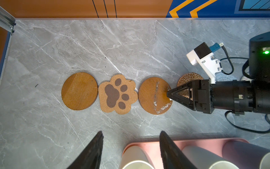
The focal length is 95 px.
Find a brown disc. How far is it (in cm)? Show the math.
Location: (79, 90)
Endpoints: (61, 91), (98, 90)
Size in pixels = √((98 - 61)² + (91 - 90)²) = 37 px
True size ≈ 11.0 cm
Depth = focal length · true size / size in pixels = 95 · 11.0 / 37 = 28.2 cm
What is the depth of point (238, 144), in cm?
25.4
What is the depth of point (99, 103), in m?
0.298
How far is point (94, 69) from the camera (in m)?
0.318
